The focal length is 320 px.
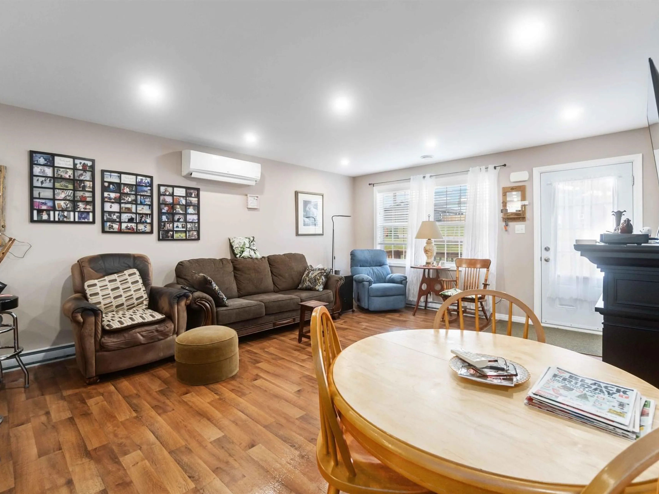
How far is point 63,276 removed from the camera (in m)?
3.22

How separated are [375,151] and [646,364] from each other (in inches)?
144

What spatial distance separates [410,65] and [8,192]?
12.1 feet

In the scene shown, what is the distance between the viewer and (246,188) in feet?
15.3

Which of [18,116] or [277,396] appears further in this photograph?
[18,116]

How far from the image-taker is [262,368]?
2.95m

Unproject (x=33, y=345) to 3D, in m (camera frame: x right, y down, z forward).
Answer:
(-2.83, 0.94, 3.07)

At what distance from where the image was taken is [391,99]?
286 centimetres

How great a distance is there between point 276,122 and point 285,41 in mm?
1401

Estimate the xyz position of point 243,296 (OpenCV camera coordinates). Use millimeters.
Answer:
(-1121, 653, 4159)

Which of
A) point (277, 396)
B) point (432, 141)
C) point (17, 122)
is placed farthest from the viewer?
point (432, 141)

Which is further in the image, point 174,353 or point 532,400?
point 174,353

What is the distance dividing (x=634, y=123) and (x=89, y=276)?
592 cm

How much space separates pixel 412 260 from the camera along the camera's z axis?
5.44 metres

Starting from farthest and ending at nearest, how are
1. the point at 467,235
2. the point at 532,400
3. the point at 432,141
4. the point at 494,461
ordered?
1. the point at 467,235
2. the point at 432,141
3. the point at 532,400
4. the point at 494,461

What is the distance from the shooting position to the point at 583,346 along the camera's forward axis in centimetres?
345

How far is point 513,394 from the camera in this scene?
3.20ft

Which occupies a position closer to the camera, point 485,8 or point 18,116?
point 485,8

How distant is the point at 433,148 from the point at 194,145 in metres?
3.22

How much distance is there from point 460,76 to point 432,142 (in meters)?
1.69

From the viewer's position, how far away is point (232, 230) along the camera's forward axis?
4541 millimetres

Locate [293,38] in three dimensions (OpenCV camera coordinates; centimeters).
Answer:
(-22, -132, 201)

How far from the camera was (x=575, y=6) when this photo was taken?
1.72 m
